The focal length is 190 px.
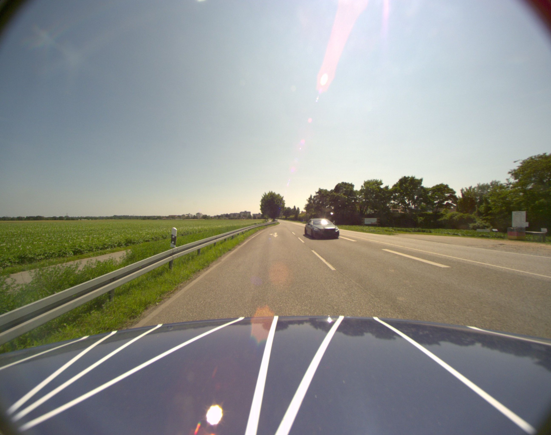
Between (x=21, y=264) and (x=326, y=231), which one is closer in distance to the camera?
(x=21, y=264)

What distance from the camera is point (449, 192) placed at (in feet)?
174

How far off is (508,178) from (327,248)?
5286 centimetres

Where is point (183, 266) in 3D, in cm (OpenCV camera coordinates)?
(-292, 145, 609)

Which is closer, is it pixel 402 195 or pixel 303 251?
pixel 303 251

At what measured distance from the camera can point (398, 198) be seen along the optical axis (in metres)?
53.4

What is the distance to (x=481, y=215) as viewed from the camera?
47.6m

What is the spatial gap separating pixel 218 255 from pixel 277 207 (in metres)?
58.4

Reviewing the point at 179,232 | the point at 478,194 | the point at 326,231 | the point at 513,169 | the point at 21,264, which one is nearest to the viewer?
the point at 21,264

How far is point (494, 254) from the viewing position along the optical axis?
826 centimetres

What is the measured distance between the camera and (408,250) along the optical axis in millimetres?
8829

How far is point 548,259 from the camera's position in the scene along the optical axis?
762 centimetres

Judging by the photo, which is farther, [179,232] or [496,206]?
[496,206]

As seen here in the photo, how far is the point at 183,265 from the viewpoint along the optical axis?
634 cm

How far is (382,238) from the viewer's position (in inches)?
570

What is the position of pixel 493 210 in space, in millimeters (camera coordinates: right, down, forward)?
(42981, -1767, 38261)

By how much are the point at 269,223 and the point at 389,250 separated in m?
31.8

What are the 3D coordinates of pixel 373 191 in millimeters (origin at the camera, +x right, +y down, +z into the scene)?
(27039, -7911, 53960)

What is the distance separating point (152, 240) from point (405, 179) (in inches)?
2498

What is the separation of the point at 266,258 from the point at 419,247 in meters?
8.22

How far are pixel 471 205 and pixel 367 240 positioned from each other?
64535 mm

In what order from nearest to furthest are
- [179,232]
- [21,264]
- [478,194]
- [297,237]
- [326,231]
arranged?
[21,264]
[326,231]
[297,237]
[179,232]
[478,194]

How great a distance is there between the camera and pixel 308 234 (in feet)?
51.2
